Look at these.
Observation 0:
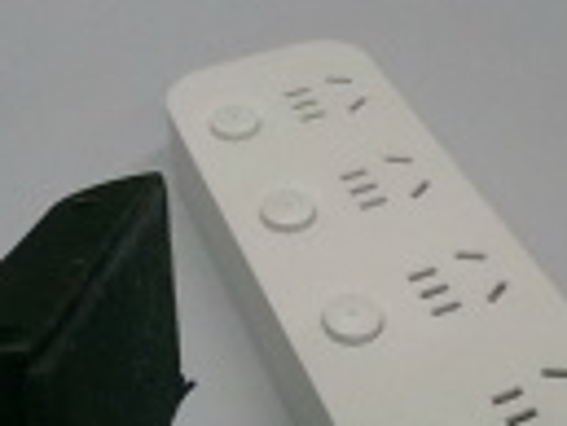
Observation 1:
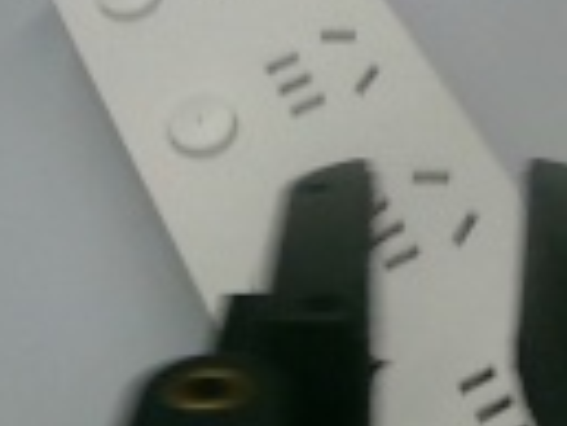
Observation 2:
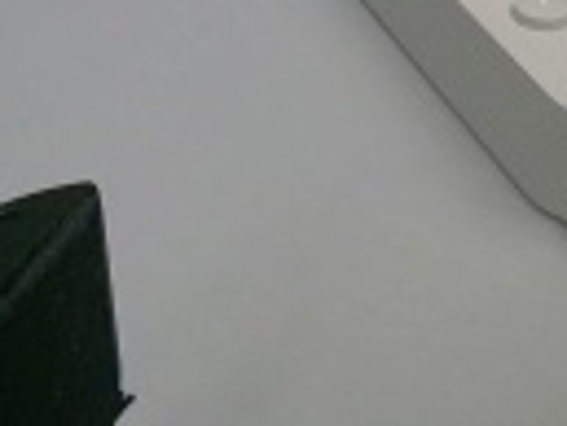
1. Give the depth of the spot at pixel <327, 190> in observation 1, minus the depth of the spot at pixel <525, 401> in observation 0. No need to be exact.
-97 millimeters
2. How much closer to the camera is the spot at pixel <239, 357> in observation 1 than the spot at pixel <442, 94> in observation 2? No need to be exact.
178 millimeters
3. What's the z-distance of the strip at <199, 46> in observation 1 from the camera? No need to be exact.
222 millimeters
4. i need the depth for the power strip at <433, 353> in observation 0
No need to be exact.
223 millimeters
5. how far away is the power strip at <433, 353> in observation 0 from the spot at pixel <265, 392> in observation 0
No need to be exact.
55 millimeters
